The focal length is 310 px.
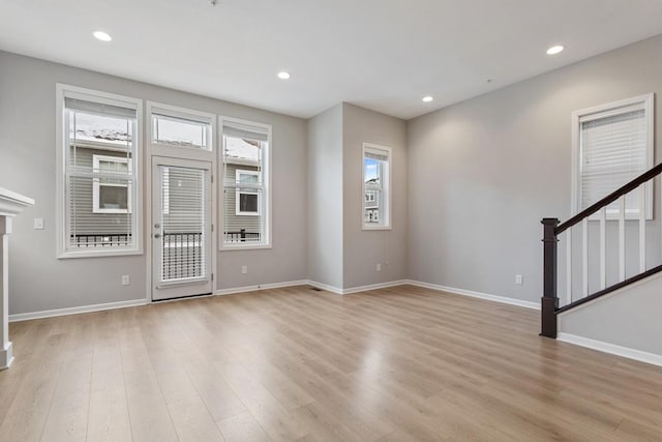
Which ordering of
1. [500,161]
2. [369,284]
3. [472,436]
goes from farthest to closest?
[369,284], [500,161], [472,436]

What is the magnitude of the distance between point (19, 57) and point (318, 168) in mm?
4131

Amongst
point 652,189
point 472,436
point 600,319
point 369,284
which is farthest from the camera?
point 369,284

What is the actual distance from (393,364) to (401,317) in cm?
137

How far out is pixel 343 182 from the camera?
518 cm

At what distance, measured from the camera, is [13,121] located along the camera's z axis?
3.67 meters

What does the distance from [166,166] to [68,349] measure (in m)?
2.67

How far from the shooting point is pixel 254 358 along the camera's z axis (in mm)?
2635

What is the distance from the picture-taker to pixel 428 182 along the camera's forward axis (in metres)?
5.64

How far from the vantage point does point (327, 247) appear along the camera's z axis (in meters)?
5.47

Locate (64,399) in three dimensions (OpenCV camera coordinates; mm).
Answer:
(-1712, 1144, 2006)

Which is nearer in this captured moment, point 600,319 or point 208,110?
point 600,319

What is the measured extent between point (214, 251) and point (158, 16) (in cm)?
316

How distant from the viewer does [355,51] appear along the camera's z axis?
3.63 meters

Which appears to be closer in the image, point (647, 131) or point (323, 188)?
point (647, 131)

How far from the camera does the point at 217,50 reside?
11.8ft

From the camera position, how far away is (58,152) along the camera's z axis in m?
3.89

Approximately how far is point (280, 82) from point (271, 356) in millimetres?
3596

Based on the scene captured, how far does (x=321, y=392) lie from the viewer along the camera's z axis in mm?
2092

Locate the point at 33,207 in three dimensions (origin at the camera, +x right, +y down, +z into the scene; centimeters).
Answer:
(-358, -16, 376)

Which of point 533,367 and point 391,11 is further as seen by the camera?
point 391,11

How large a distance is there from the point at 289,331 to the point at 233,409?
1420mm

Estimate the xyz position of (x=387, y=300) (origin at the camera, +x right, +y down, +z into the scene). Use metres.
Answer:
(0.85, 1.19, 4.68)
